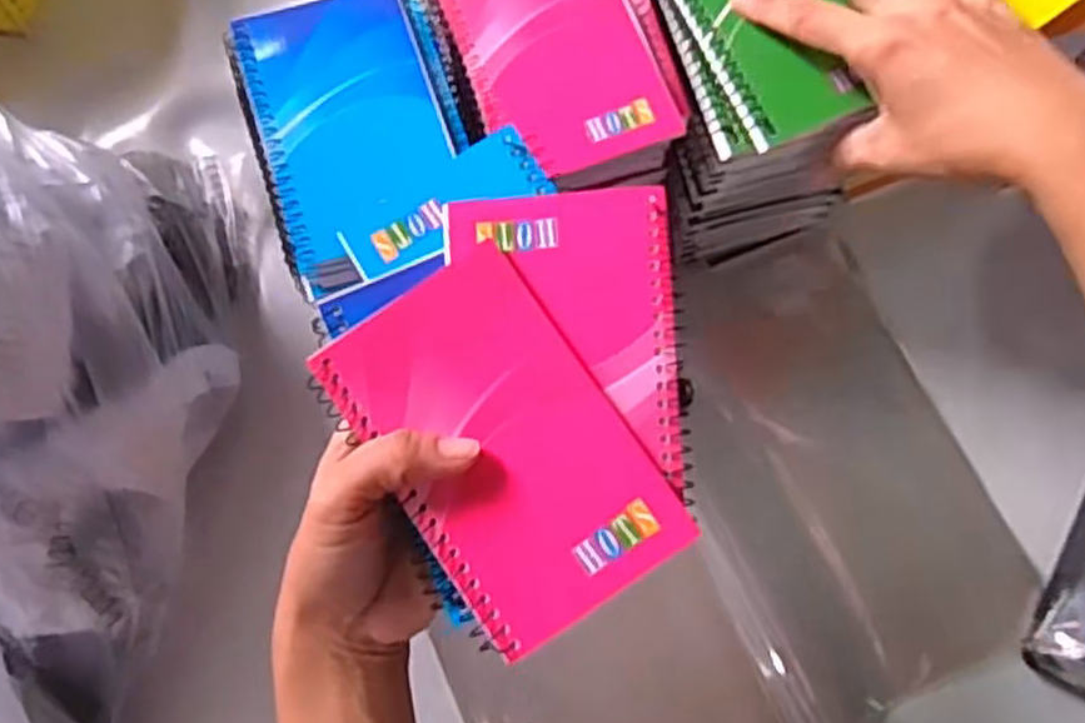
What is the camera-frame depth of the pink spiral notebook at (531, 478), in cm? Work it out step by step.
Opposite edges: (402, 295), (608, 602)
True span parallel to the image plane ≈ 13.3 cm
Span in the image = √((608 − 402)² + (602 − 295)²) = 370 px
Focal length ≈ 920 px
Depth = focal length × true span / span in the image = 920 × 13.3 / 370 = 33.1 cm
